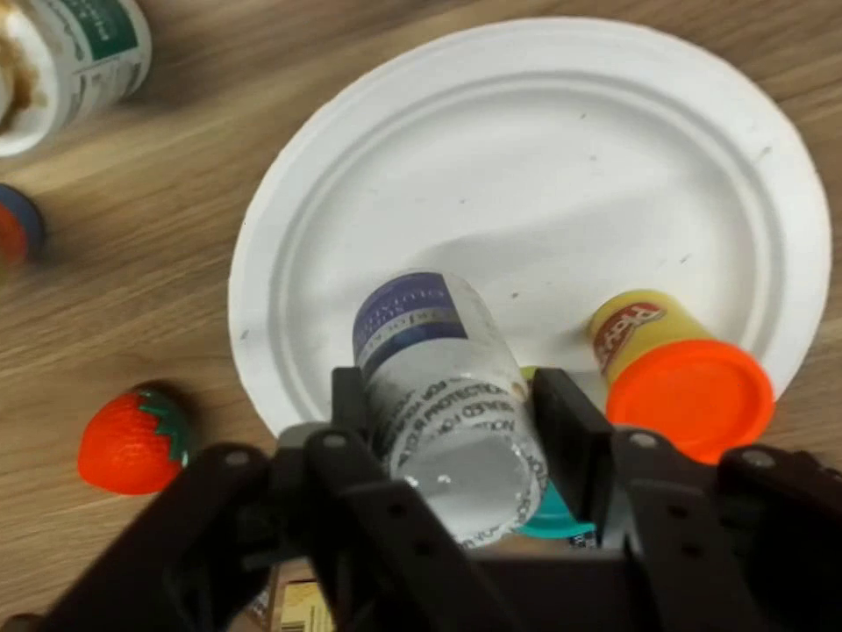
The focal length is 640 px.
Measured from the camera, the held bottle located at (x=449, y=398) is 6 in away.
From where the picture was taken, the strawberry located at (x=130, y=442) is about 10 in away.
